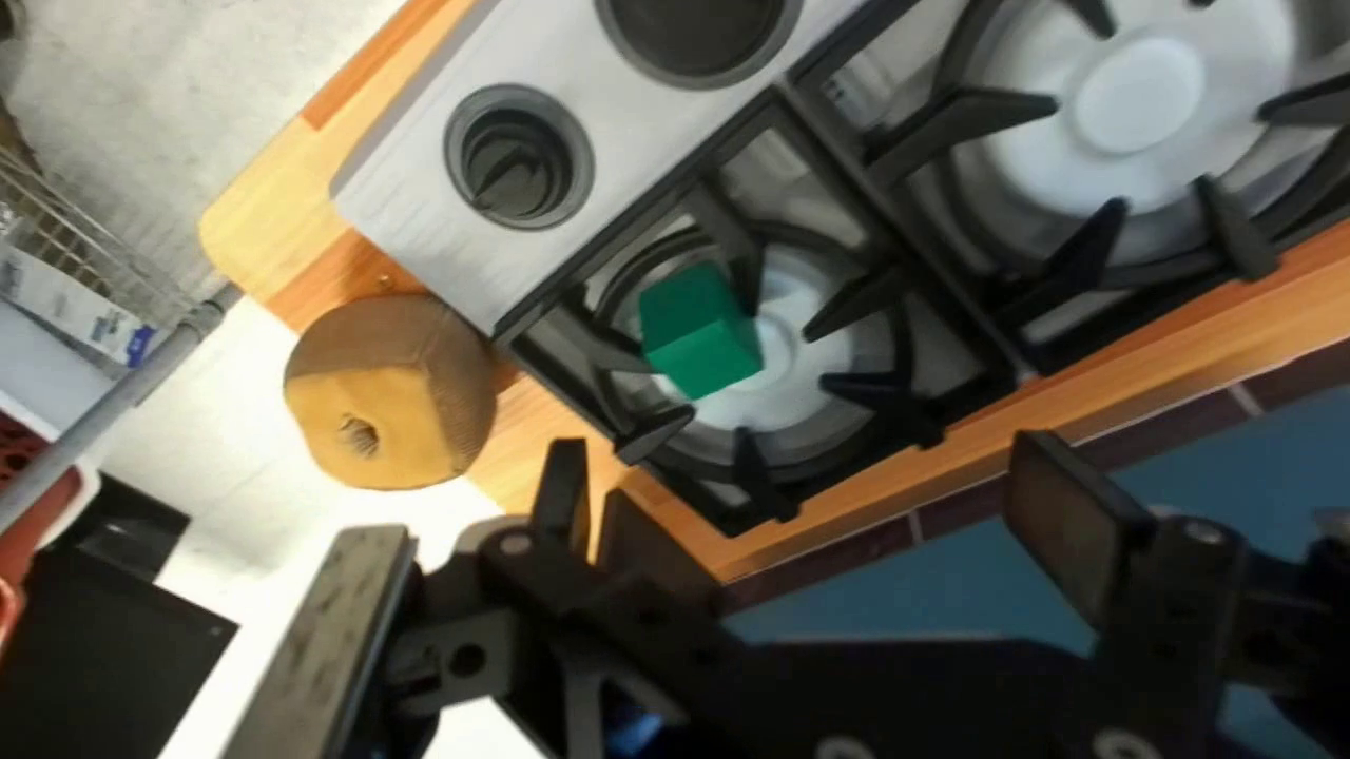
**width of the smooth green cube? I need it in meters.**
roughly 0.034 meters

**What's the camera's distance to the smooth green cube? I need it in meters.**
roughly 0.241 meters

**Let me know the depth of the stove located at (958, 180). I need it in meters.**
roughly 0.225 meters

